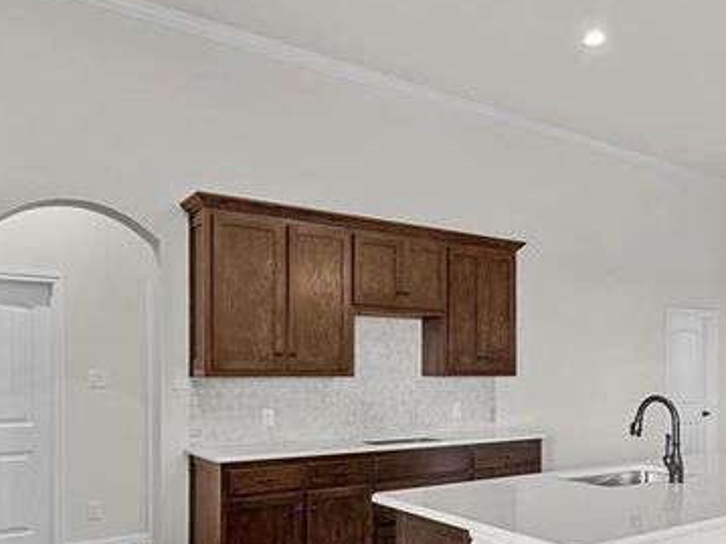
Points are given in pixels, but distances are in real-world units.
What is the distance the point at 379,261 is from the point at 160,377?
61.9 inches

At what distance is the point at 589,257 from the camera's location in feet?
22.0

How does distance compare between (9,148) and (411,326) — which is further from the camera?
(411,326)

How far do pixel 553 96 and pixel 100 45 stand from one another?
3.21 m

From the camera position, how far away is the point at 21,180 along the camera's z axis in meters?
4.31

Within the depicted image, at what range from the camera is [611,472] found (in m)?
3.27

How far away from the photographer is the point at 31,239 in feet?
17.7

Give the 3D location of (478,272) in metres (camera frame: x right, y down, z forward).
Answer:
(0.89, 0.02, 5.61)

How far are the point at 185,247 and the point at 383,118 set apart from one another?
1.81 meters

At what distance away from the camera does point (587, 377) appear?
6506 millimetres

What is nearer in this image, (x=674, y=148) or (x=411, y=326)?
(x=411, y=326)

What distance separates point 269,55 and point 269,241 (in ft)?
4.27

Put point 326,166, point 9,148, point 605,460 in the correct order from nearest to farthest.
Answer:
point 9,148 → point 326,166 → point 605,460

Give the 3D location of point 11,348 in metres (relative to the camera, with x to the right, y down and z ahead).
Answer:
(-2.34, 0.56, 5.37)

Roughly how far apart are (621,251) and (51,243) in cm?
480

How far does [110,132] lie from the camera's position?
4.59 m

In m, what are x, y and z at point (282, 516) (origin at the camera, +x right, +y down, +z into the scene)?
(-0.45, 1.42, 4.25)

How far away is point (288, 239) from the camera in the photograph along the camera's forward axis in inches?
188

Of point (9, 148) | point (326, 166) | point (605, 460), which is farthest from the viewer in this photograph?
point (605, 460)

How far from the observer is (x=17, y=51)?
4391 mm

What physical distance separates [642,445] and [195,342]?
4458 millimetres

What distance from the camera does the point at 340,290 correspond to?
16.1 ft

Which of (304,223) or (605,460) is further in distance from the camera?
(605,460)
